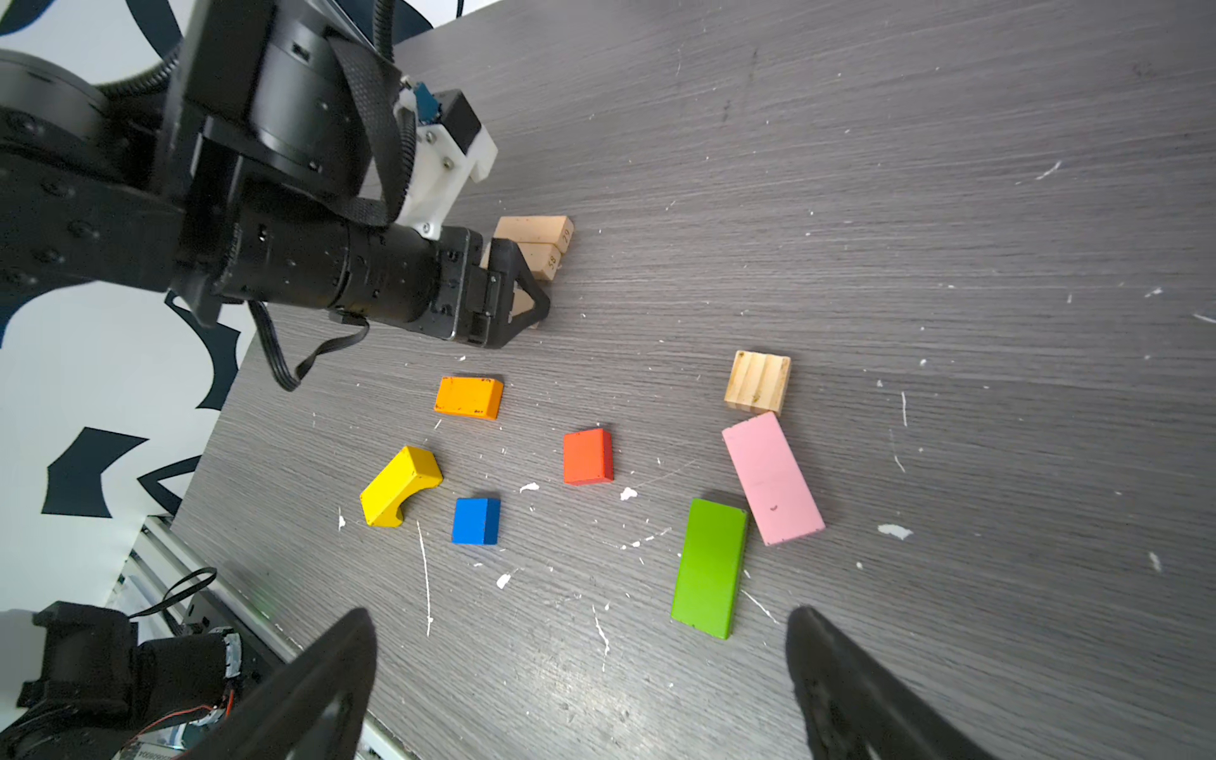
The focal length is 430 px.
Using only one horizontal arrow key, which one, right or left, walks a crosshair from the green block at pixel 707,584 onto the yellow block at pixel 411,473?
Left
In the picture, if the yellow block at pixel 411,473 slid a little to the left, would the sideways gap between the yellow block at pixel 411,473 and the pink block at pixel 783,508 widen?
Yes
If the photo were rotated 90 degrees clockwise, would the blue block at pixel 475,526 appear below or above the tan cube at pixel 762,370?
Above
